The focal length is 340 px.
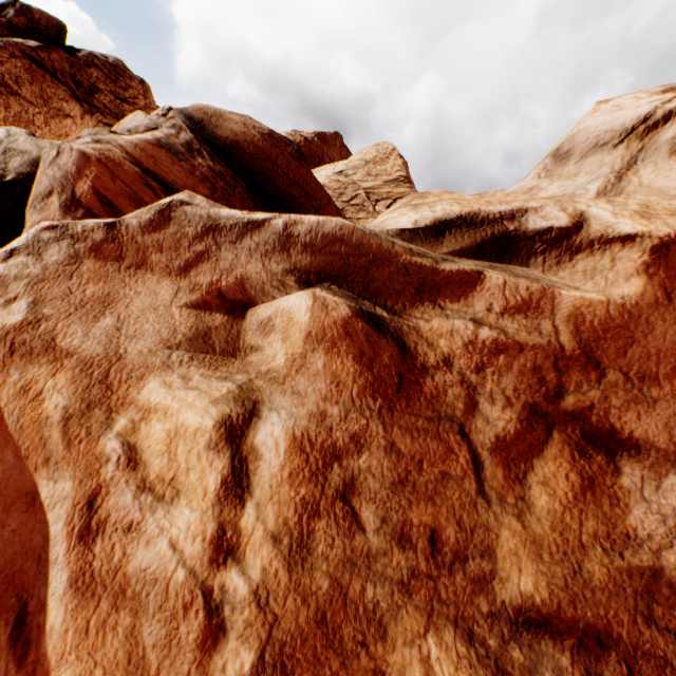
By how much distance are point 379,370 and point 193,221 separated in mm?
3370

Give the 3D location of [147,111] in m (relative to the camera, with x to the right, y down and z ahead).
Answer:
(-18.58, -22.08, 32.94)

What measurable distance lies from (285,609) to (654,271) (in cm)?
457

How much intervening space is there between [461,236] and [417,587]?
3.89m

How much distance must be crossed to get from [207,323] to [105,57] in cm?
4017

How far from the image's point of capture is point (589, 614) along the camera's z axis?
10.1 ft

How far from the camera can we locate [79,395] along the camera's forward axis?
3719mm

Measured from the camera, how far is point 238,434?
3.48 metres

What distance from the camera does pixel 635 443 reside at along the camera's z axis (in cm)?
332

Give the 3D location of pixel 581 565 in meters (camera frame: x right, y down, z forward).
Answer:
(2.29, 2.14, 3.18)

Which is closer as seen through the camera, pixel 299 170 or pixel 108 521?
pixel 108 521

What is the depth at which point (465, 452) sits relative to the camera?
11.3ft

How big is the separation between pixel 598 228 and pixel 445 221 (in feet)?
5.55

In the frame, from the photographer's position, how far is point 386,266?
158 inches

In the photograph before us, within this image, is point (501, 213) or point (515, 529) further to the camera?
point (501, 213)

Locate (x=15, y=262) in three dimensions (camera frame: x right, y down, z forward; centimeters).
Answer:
(-424, -99, 444)

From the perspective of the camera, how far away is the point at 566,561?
319cm

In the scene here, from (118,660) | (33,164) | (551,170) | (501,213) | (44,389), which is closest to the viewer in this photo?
(118,660)

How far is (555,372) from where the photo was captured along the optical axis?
137 inches

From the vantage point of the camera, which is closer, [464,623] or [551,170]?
[464,623]

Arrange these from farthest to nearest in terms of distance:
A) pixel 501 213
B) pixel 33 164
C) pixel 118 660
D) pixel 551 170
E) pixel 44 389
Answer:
pixel 33 164, pixel 551 170, pixel 501 213, pixel 44 389, pixel 118 660

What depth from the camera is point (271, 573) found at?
2979 mm

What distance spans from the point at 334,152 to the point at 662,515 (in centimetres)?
6996
